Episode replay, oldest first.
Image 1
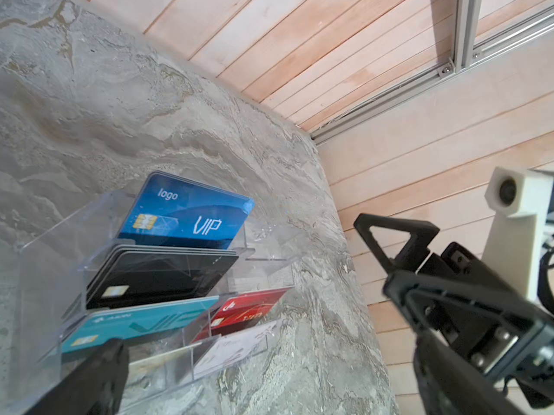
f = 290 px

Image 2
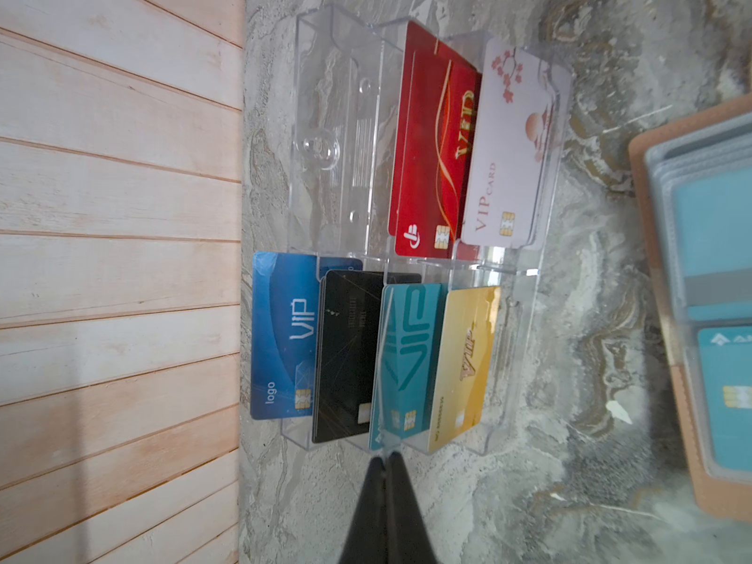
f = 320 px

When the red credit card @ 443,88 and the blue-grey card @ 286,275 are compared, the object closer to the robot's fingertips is the blue-grey card.
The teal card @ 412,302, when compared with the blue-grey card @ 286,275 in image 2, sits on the right.
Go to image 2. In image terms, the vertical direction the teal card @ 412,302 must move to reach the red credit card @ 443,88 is up.
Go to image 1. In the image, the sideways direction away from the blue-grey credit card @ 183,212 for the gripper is right.
